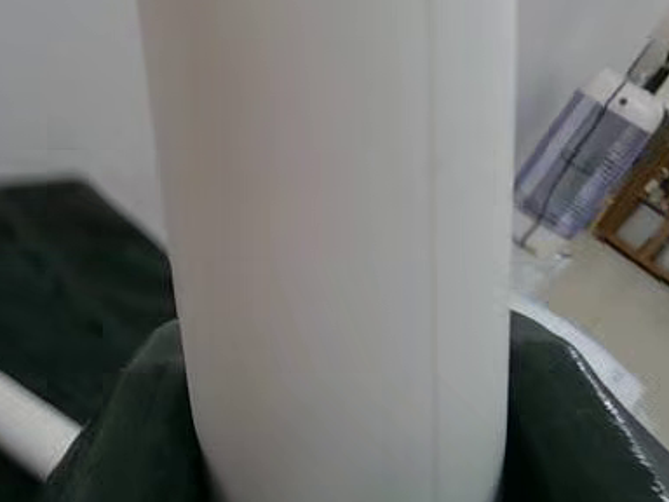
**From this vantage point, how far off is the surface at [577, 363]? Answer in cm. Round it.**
The camera is 7 centimetres from the surface at [577, 363].

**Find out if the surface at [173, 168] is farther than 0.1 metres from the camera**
Nope

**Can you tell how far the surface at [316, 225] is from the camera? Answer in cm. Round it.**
Approximately 6 centimetres.

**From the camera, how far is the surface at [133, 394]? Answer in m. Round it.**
Somewhere near 0.06 metres.

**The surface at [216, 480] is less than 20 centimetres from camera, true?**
Yep

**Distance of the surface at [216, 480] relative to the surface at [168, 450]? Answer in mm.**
Somewhere around 7 millimetres.

